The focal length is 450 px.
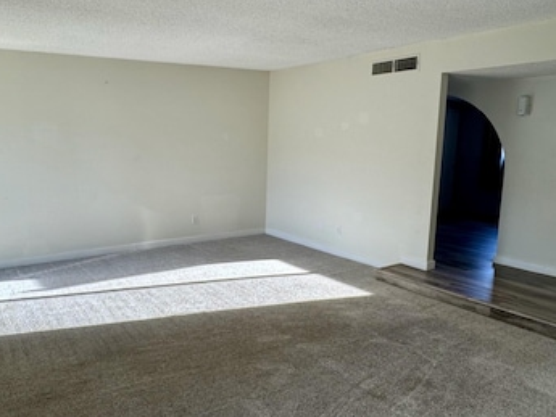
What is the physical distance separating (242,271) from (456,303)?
210 cm

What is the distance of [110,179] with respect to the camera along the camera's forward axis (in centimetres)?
532

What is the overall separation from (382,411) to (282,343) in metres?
0.90

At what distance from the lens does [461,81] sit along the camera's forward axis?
209 inches

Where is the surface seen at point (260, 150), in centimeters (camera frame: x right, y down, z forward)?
(-31, -86, 666)

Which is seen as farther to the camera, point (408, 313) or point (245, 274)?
point (245, 274)

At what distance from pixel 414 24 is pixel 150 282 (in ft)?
10.9

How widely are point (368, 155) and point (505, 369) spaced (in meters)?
2.80

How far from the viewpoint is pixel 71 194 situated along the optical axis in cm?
506

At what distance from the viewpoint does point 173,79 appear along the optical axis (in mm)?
5640

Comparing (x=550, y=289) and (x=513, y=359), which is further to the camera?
(x=550, y=289)

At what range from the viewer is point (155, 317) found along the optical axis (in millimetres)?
3577

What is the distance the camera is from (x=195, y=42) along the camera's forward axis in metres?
4.31

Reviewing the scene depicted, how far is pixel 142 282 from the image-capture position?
4422mm

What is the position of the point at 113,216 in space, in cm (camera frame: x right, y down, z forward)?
(-208, 10, 542)

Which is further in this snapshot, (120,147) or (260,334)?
(120,147)

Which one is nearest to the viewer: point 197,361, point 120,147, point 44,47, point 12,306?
point 197,361

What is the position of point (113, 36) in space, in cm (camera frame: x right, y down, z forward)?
(-153, -159, 396)

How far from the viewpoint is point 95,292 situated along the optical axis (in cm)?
409

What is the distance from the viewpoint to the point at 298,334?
11.2 ft

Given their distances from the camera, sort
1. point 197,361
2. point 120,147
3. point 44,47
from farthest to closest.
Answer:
point 120,147, point 44,47, point 197,361

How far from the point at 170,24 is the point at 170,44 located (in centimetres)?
80

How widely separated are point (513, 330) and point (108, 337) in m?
3.02
